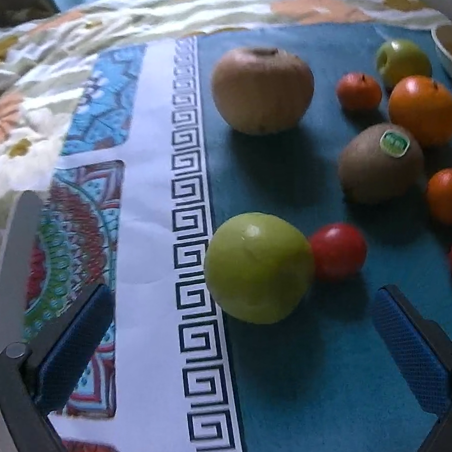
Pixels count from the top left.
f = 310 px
Find the red tomato at pixel (337,250) in the image. Is the green apple to the right or left of it?
Answer:
left
To put the blue cloth at pixel (321,392) at the green apple, which way in the frame must it move? Answer with up or down.
Answer:
up
Hey, can you tell me if the green apple is wider than 8.7 cm? (yes/no)
Answer:
no
